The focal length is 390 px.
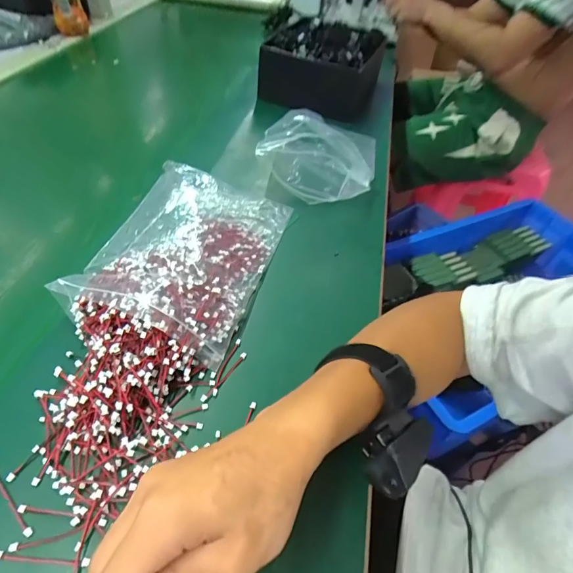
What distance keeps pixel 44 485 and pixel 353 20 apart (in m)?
1.421

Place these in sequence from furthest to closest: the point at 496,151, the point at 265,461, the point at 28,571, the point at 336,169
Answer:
the point at 496,151 > the point at 336,169 > the point at 28,571 > the point at 265,461

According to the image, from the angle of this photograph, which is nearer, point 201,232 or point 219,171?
point 201,232

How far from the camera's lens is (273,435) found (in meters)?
0.216

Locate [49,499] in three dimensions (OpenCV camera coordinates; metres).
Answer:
(-0.160, 0.143, 0.264)

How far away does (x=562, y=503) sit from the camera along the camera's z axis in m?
0.292

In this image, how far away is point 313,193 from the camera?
520mm

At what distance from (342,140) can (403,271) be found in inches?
16.94

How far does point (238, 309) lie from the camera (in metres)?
0.375

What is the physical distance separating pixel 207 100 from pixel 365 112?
640 mm

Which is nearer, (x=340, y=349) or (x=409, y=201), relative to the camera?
(x=340, y=349)

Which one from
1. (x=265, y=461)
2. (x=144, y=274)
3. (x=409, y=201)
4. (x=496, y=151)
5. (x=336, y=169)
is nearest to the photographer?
(x=265, y=461)

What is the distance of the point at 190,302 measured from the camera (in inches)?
13.63

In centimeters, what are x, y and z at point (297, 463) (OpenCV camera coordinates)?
(0.6, 9.4, 20.9)

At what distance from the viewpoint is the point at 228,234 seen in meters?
0.443

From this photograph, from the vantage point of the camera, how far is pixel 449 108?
44.69 inches

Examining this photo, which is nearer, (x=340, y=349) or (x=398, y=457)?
(x=398, y=457)

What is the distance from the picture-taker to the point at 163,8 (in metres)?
1.297

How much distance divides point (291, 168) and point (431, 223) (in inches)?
34.20

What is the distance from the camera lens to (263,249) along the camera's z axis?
1.456 feet

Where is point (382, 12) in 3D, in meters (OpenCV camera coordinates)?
(0.273, -0.782, 1.115)

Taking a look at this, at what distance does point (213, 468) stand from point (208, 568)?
42 mm

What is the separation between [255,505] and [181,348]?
159mm
